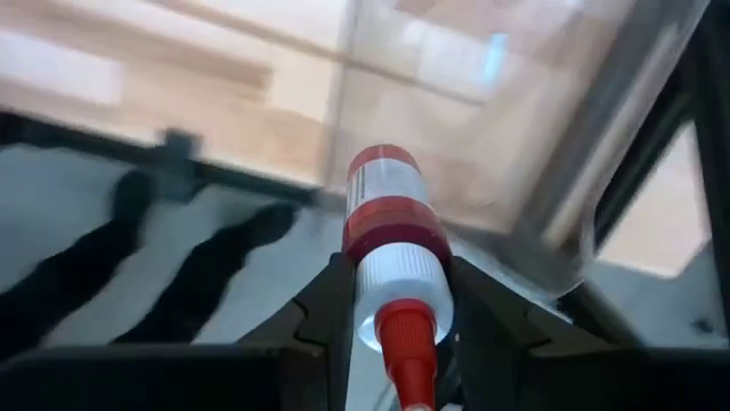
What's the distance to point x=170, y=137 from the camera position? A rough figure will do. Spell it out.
Twenty-eight centimetres
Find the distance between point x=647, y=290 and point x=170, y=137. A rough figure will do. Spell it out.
Forty-seven centimetres
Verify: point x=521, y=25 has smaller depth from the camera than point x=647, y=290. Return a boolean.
True
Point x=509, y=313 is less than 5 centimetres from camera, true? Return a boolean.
False
